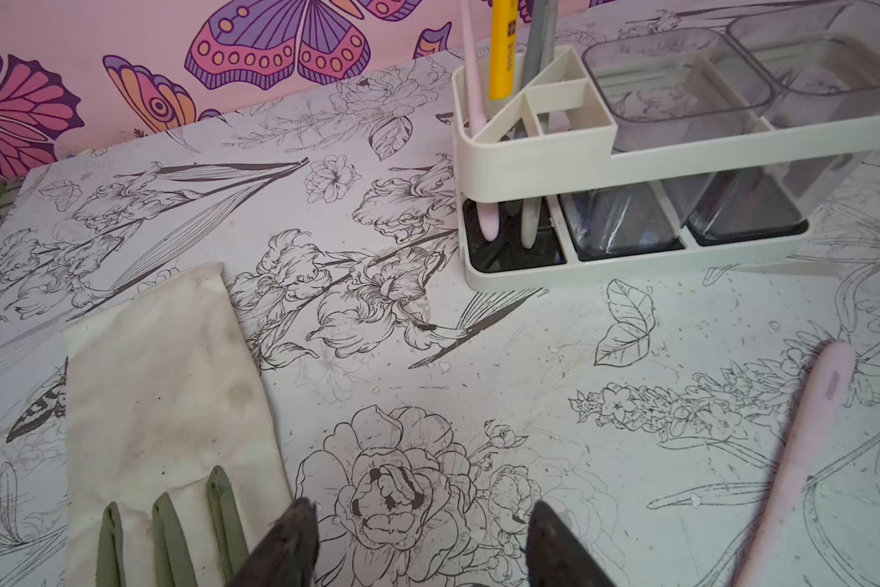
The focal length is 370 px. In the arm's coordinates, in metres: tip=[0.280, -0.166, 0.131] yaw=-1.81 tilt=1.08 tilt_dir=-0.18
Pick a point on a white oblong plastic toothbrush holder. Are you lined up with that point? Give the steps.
White oblong plastic toothbrush holder: pixel (685, 149)
Where the gripper would land if lowered vertically: (448, 553)
Gap right in the image ~ 0.127 m
Gap up in the image ~ 0.147 m
Image right, in the arm's axes = (cos(yaw), sin(yaw)) = (cos(-1.81), sin(-1.81)) = (-0.237, -0.972)
Image up, in the arm's axes = (-sin(yaw), cos(yaw)) = (0.972, -0.237)
Move = gap right * image right + gap up * image up = 0.127 * (-0.237, -0.972) + 0.147 * (0.972, -0.237) = (0.113, -0.158) m
Goal = tip + move = (0.280, -0.166) + (0.113, -0.158) = (0.393, -0.324) m
Length of the move = sqrt(0.113**2 + (-0.158)**2) = 0.194 m
Lined up (within 0.02 m)? 0.194 >= 0.02, so no
